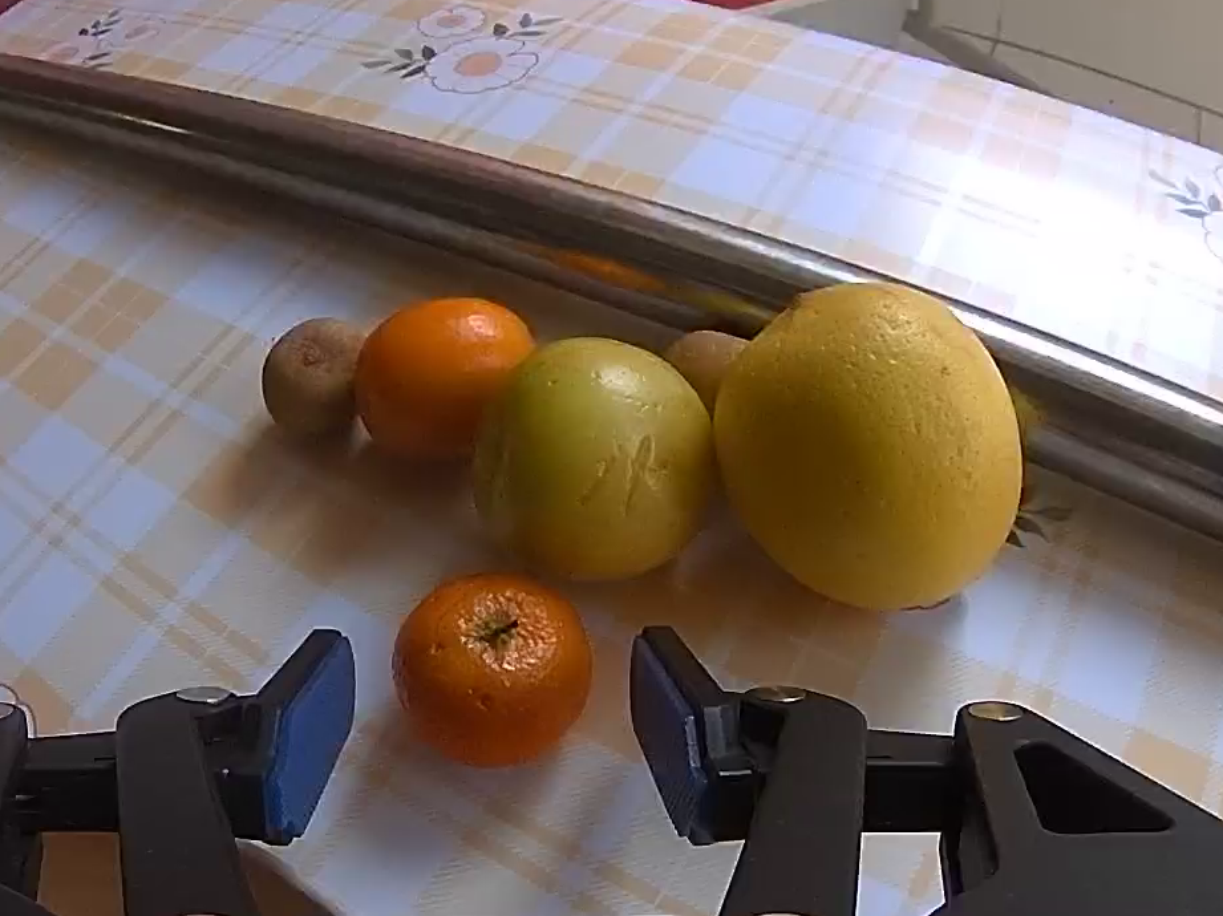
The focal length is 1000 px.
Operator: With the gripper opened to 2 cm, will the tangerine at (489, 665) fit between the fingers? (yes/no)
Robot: no
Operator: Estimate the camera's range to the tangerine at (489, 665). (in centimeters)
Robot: roughly 16.1 cm
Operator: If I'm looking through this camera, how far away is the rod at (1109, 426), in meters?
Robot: roughly 0.173 m
